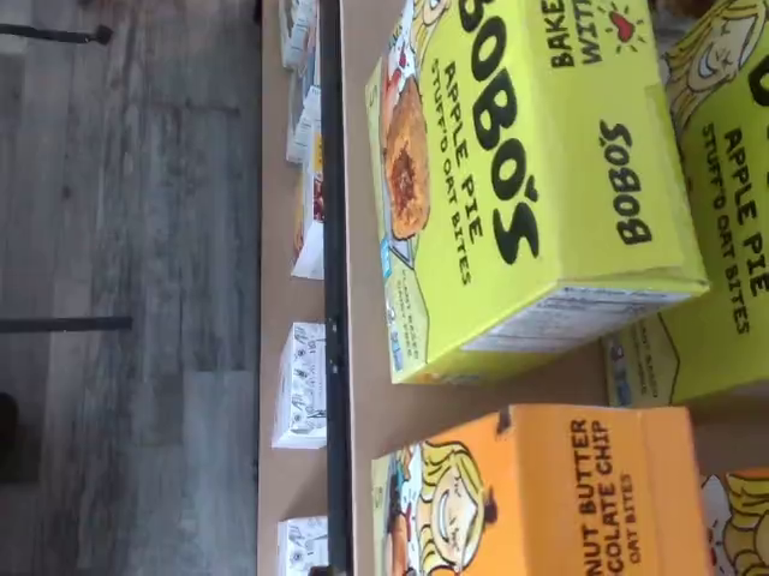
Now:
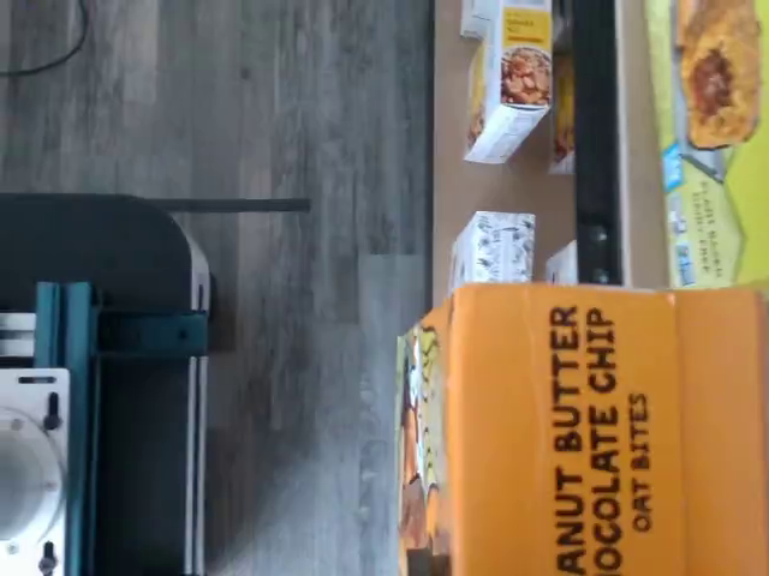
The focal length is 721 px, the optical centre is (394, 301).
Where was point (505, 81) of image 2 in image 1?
[318, 199]
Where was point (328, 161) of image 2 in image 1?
[153, 278]
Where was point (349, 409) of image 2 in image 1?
[168, 541]
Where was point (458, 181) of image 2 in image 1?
[285, 296]
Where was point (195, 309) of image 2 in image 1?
out of view
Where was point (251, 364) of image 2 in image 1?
[57, 496]
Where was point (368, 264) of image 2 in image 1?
[194, 382]
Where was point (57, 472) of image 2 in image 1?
out of view
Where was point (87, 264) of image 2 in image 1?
out of view
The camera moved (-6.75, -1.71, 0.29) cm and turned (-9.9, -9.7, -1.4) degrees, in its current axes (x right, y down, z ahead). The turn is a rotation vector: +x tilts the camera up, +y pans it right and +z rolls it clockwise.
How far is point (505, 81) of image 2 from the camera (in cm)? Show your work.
Same point in image 1: (318, 199)
Lens distortion: small
With the camera's turn undone = (318, 199) rotated by (9.9, 9.7, 1.4) degrees = (444, 67)
Disparity in x = 444 − 505 = -61 px
Pixels from centre = 444 − 394 = 50 px
Depth = (focal length × move right − pixels from centre × move ahead) / disparity = (721 × (-6.75) − 50 × 0.29) / (-61) = (-4866.75 − 14.5) / (-61) = -4881.25 / (-61) = 80.0 cm
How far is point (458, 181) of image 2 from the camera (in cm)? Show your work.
Same point in image 1: (285, 296)
Lens distortion: small
With the camera's turn undone = (285, 296) rotated by (9.9, 9.7, 1.4) degrees = (409, 169)
Disparity in x = 409 − 458 = -49 px
Pixels from centre = 409 − 394 = 15 px
Depth = (focal length × move right − pixels from centre × move ahead) / disparity = (721 × (-6.75) − 15 × 0.29) / (-49) = (-4866.75 − 4.35) / (-49) = -4871.1 / (-49) = 99.4 cm
